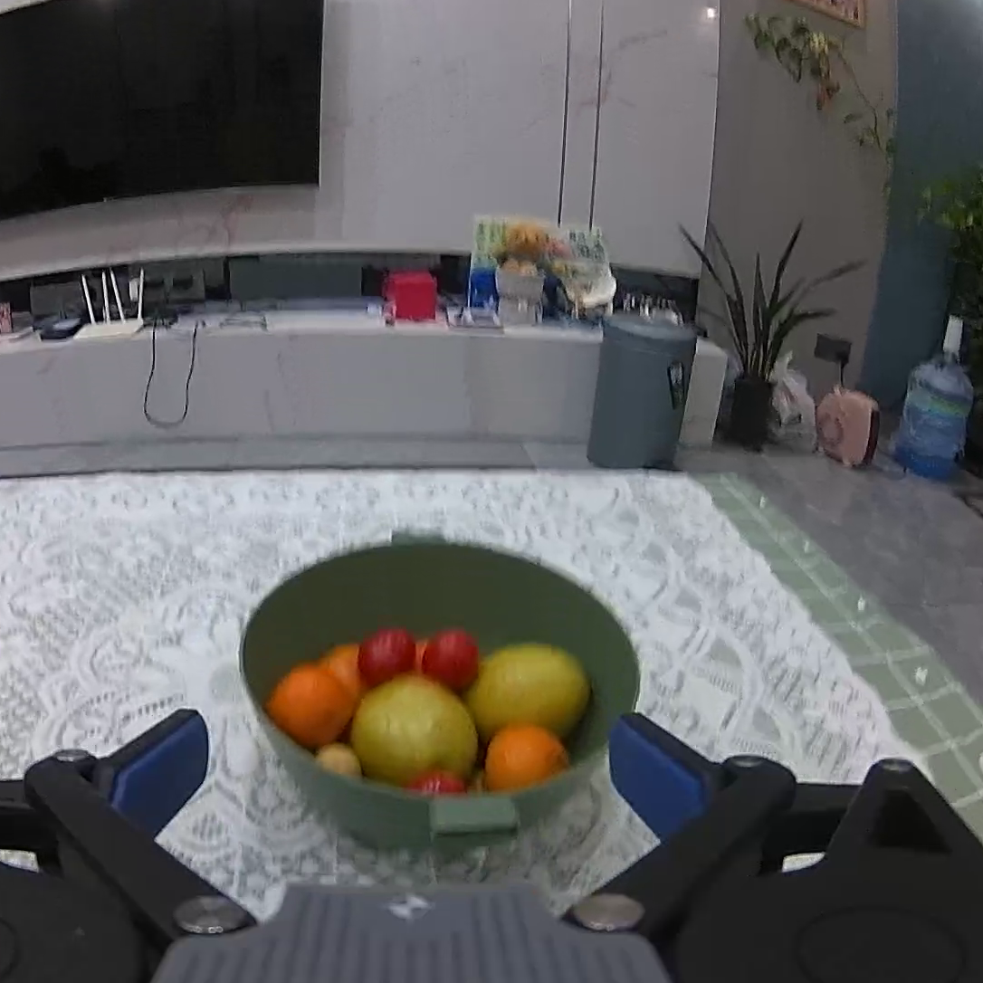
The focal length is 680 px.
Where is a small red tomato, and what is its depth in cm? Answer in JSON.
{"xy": [387, 653], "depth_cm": 35.9}
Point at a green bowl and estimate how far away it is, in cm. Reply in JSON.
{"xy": [423, 587], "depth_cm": 41.7}
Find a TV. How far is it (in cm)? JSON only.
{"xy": [182, 81], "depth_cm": 146.3}
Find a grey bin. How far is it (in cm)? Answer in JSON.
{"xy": [644, 371], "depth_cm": 158.9}
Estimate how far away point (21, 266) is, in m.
1.76
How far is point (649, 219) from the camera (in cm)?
183.5
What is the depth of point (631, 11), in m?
1.47
